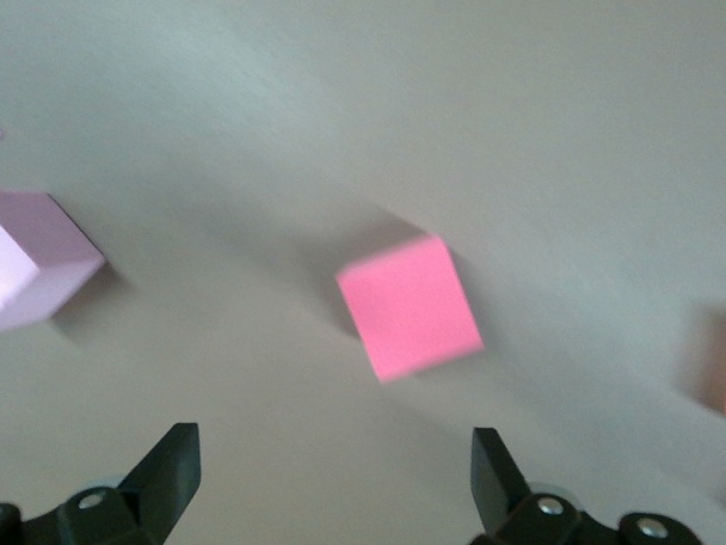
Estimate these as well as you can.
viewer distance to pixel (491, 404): 31.3 centimeters
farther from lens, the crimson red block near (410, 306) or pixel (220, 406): pixel (220, 406)
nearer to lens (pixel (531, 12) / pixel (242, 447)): pixel (531, 12)
